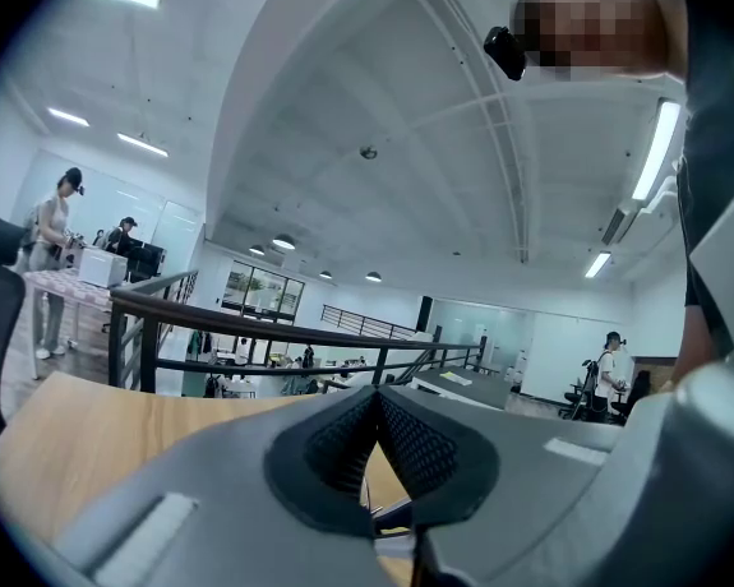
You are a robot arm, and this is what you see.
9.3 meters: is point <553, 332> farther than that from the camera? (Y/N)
N.
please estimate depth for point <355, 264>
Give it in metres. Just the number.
7.54
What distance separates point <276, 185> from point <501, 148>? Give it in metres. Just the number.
4.55
